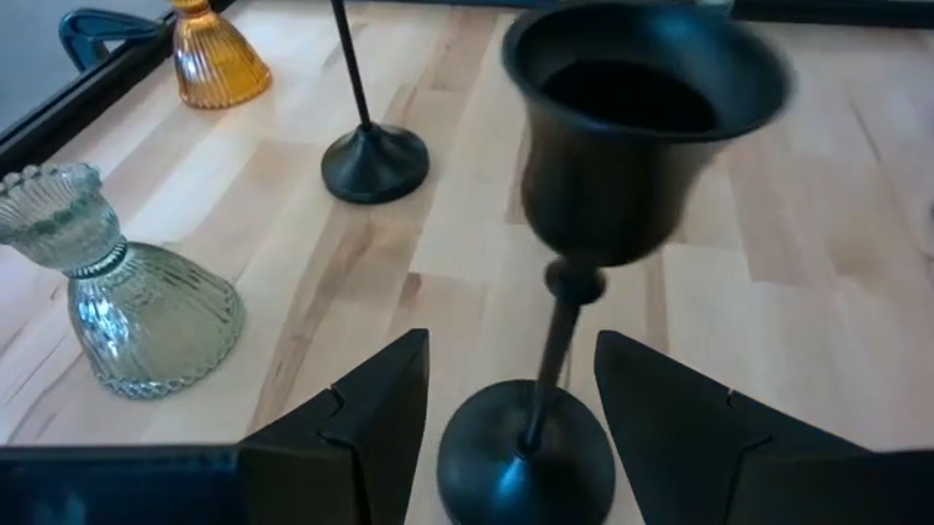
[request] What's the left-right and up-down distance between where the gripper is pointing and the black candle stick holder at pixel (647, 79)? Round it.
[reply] Right 2 centimetres, up 6 centimetres.
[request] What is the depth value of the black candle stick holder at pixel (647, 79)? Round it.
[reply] ~7 centimetres.
